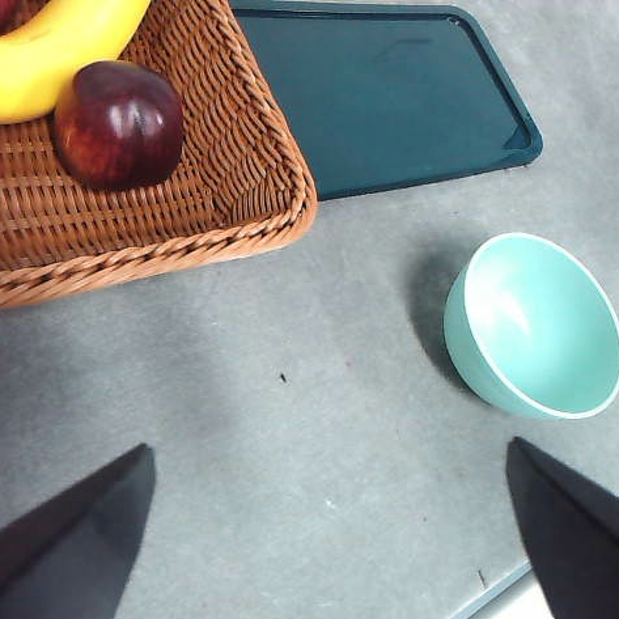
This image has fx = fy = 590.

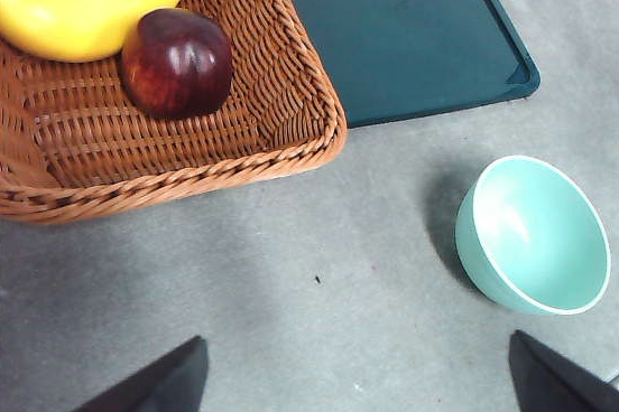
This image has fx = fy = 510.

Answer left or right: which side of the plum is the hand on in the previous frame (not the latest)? right
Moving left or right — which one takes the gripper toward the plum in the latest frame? left
